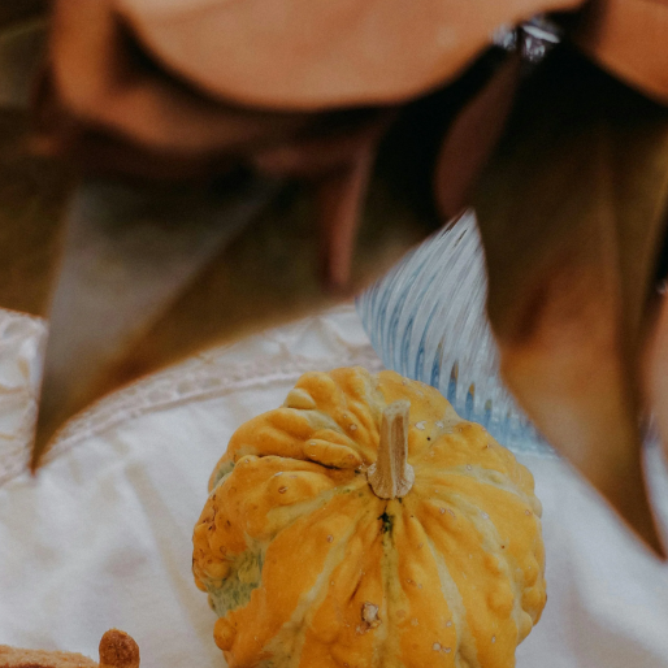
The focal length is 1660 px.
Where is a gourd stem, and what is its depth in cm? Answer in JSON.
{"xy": [393, 455], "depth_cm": 45.5}
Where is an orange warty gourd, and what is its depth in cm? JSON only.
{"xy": [372, 554], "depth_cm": 46.8}
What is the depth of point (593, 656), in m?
0.536
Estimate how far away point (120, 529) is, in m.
0.548
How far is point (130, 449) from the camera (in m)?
0.565
